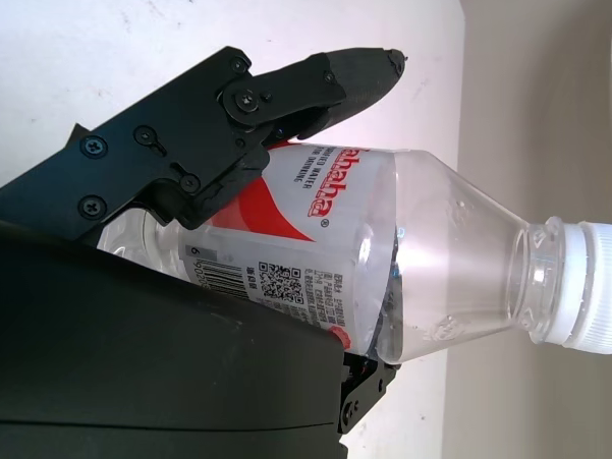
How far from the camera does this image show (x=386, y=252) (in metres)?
0.089

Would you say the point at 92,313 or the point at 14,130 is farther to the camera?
the point at 14,130

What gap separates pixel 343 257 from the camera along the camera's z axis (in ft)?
0.287

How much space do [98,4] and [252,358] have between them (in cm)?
20.8

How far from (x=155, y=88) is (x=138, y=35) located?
0.028 metres

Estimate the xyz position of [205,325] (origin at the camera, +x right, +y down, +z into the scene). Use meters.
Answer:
(-0.016, 0.015, 0.064)

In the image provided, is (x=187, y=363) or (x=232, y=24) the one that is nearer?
(x=187, y=363)

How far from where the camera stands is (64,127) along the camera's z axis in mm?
183

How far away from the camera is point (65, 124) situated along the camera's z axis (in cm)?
18.3

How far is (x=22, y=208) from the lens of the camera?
6.4 cm

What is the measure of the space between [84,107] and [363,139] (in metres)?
0.304

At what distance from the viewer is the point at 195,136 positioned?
0.080 meters

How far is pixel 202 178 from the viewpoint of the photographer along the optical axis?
7.9 centimetres

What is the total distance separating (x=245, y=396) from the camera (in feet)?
0.230

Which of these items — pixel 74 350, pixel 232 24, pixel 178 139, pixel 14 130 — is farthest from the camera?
pixel 232 24

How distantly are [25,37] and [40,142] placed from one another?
4.5 centimetres

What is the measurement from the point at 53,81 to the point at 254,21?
6.45 inches

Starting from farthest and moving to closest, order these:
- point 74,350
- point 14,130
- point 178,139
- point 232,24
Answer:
1. point 232,24
2. point 14,130
3. point 178,139
4. point 74,350

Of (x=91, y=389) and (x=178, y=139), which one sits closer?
(x=91, y=389)

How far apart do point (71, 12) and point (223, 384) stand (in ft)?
0.657

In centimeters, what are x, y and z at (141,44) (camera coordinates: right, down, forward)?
(-8.9, -10.0, 21.8)

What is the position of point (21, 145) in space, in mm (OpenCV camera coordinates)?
(-118, -35, 168)

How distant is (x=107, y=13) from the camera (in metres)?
0.203
